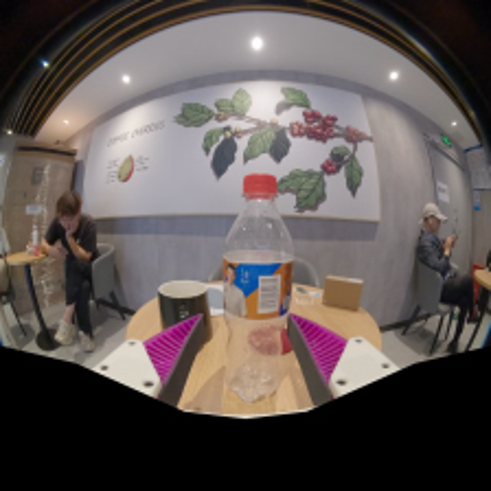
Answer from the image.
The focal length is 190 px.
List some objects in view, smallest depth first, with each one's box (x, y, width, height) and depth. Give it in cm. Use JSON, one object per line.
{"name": "clear plastic bottle", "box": [224, 173, 70, 230], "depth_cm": 16.0}
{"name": "red round object", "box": [248, 324, 35, 31], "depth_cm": 16.5}
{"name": "red round object", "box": [243, 173, 33, 22], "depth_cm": 16.8}
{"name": "round wooden table", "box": [125, 285, 256, 131], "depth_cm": 18.9}
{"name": "black mug", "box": [158, 281, 52, 59], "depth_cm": 28.2}
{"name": "brown cardboard box", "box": [322, 276, 42, 35], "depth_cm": 44.7}
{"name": "gray chair", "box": [208, 256, 114, 31], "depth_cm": 111.6}
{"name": "gray chair", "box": [92, 243, 33, 77], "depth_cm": 131.8}
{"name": "coffee plant wall poster", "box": [83, 81, 296, 140], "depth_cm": 139.2}

